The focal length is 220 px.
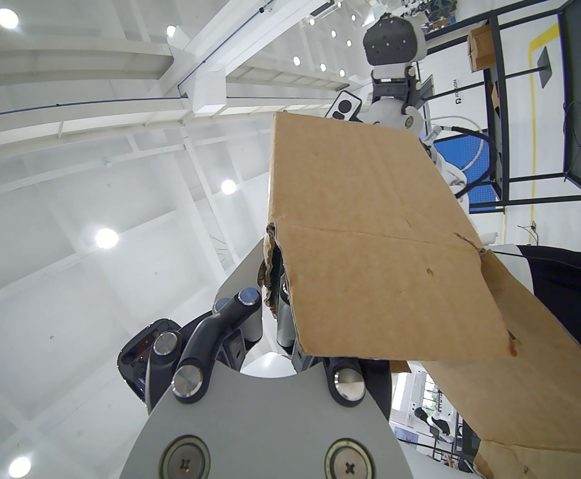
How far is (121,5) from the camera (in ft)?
7.985

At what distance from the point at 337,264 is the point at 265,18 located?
3081 mm

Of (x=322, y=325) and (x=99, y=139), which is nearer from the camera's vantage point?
(x=322, y=325)

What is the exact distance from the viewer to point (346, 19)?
464.6 cm

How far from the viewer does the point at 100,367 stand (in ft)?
8.671

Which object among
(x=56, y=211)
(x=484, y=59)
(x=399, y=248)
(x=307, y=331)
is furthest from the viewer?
(x=56, y=211)

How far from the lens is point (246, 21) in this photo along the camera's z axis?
2229 millimetres

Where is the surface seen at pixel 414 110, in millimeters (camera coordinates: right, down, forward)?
(137, -123, 207)

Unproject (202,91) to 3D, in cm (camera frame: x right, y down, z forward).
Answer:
(-92.4, -174.8, 263.2)

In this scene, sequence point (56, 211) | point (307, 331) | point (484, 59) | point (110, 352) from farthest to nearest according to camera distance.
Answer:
point (110, 352)
point (56, 211)
point (484, 59)
point (307, 331)

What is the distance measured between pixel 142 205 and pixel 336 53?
18.142ft

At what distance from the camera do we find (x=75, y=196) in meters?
2.419

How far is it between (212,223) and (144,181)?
1.063m

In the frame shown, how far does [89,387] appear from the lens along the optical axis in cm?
256.2

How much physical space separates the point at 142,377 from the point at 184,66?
337.9 centimetres

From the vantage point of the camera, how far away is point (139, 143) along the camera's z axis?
2.813 meters

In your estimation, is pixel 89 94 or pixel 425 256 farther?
pixel 89 94

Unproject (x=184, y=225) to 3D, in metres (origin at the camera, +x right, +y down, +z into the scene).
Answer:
(-1.370, -0.107, 3.185)

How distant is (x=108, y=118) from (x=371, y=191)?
3.134 m

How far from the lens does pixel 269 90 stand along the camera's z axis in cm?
412.4

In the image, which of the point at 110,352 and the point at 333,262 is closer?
the point at 333,262

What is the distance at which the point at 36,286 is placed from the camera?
2.237m

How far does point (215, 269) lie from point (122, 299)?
120.0 centimetres
